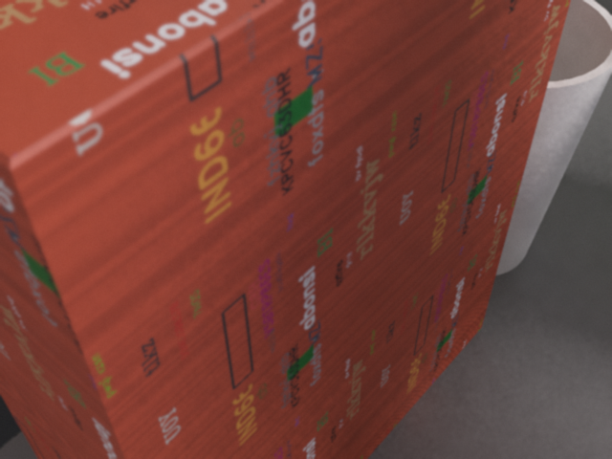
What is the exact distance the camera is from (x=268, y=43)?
0.381ft

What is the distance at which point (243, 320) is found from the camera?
0.15 meters

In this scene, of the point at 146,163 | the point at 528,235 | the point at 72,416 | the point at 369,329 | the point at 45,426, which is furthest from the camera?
the point at 528,235

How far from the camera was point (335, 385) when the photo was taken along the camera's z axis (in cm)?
21.6

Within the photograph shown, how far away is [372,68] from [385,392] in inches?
5.60

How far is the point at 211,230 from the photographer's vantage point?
12.9 cm

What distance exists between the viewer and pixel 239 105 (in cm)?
11.8

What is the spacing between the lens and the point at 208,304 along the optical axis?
14.1cm

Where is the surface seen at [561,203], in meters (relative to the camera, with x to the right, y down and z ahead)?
(0.120, -0.012, 0.369)

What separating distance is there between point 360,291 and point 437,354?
102mm

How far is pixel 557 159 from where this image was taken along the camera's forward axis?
0.28 meters

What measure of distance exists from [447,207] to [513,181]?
48 millimetres

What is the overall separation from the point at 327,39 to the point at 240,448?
0.10m

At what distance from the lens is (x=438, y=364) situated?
0.968ft

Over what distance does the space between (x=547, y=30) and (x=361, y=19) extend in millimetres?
92

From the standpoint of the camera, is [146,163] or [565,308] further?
[565,308]

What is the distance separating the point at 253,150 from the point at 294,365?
0.07 meters

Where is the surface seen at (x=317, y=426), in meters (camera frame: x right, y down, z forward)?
(0.003, 0.056, 0.222)

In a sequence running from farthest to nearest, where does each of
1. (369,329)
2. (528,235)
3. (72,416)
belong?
(528,235)
(369,329)
(72,416)

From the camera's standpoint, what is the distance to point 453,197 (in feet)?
0.70

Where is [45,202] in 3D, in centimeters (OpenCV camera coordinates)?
(-3.2, -0.3, 9.7)

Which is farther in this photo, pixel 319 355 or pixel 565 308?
pixel 565 308
